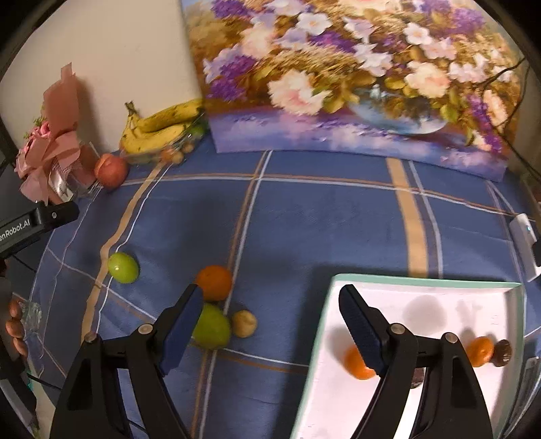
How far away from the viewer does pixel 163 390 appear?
42mm

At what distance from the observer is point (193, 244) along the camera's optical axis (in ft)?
0.82

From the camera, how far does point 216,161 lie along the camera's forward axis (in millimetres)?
336

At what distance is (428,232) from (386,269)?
8.0 cm

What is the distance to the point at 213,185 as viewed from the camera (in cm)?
30.0

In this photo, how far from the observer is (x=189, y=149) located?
359 mm

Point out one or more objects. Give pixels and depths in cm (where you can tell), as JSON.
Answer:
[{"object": "brown fruit", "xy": [502, 353]}, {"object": "small tan fruit", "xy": [244, 323], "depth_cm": 17.8}, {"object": "white tray", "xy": [422, 283], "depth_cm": 15.7}, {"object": "green fruit", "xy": [211, 326], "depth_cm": 16.8}]

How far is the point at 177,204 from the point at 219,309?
0.18 meters

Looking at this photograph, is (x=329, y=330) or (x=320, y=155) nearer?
(x=329, y=330)

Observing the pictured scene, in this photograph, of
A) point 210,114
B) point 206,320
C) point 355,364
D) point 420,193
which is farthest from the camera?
point 210,114

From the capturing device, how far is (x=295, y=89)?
0.792 ft

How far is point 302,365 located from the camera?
16.2 cm

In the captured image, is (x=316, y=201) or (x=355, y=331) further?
(x=316, y=201)

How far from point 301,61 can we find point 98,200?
50.2 cm

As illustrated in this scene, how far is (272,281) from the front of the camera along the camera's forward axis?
211 millimetres

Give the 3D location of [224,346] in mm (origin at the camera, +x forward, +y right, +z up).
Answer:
(182, -45, -116)

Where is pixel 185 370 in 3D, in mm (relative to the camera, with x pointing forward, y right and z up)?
(171, -90, -148)

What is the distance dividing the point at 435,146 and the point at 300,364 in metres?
0.36
